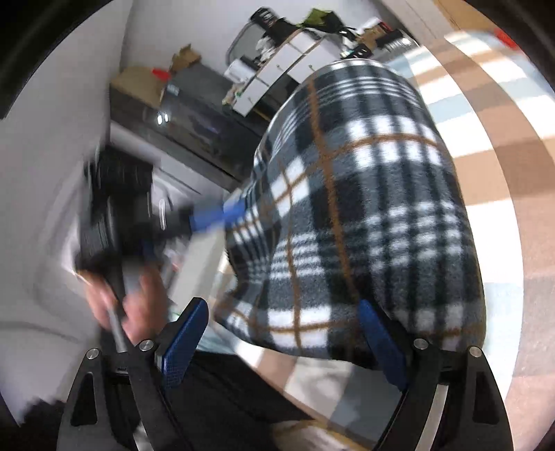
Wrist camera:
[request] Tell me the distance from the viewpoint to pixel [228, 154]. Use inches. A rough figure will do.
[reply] Close to 83 in.
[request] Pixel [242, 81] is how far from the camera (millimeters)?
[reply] The depth is 1273 mm.
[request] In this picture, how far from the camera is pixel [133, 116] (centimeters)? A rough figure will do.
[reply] Maybe 181 cm.
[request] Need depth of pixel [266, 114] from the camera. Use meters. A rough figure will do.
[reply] Pixel [266, 114] sits about 1.67 m away.
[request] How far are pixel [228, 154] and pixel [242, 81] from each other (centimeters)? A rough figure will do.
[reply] Roughly 92 cm in a straight line.
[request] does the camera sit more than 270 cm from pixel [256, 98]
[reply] no
